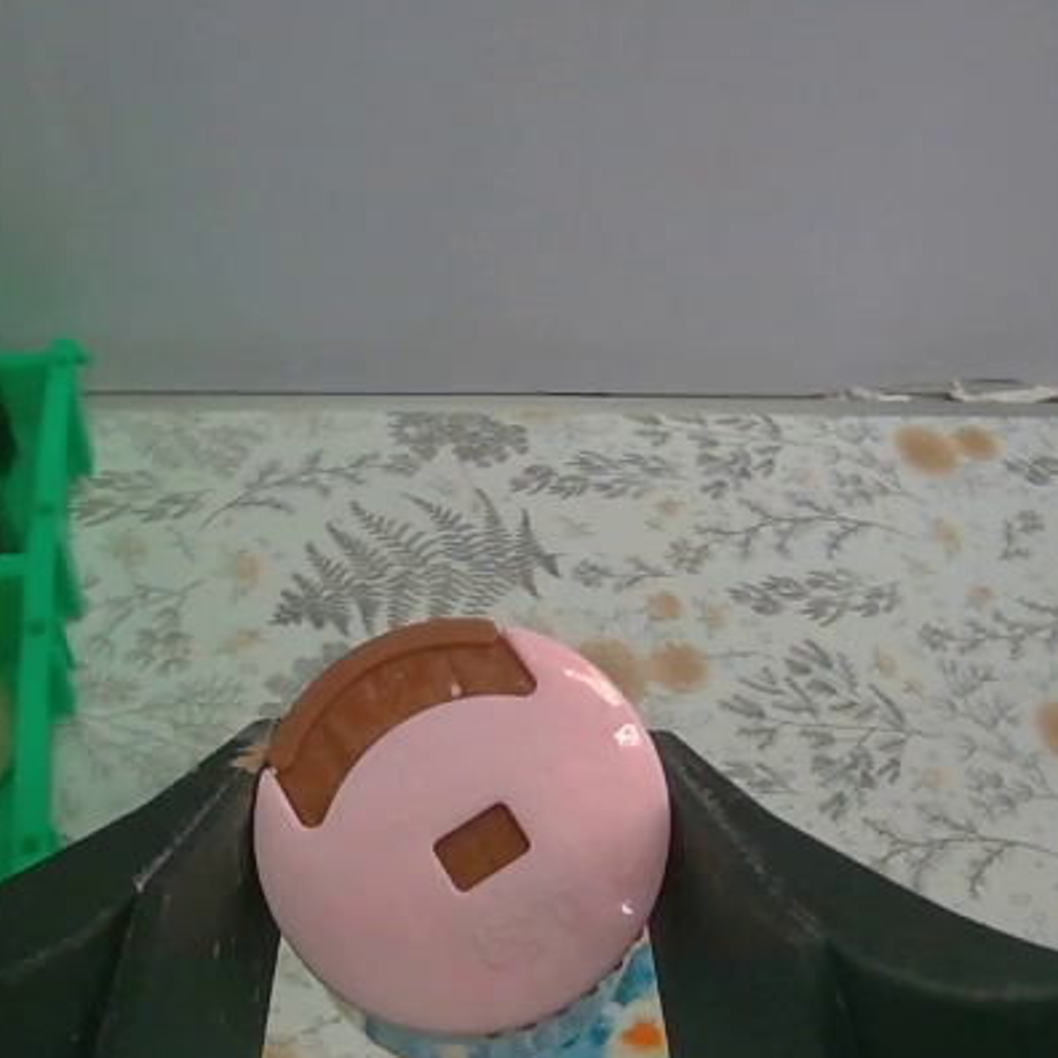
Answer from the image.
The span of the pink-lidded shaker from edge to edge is 5 centimeters.
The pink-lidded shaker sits 12 centimeters from the camera.
